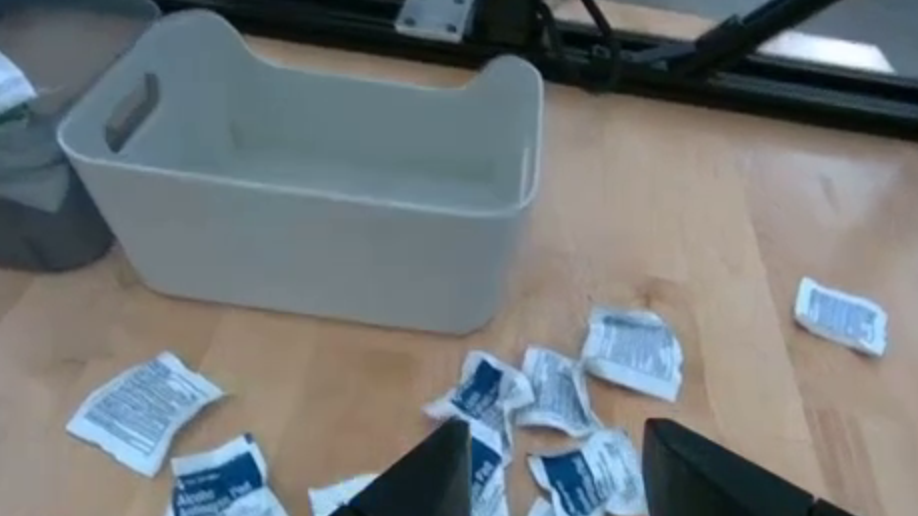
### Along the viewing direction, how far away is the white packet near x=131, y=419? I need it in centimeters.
It's about 26.1 centimeters away.

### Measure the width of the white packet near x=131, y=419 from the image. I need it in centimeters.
Probably around 4.6 centimeters.

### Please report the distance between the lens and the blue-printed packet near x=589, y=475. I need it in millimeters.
Roughly 268 millimeters from the viewpoint.

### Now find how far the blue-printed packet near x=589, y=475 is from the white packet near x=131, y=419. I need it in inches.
Looks like 7.4 inches.

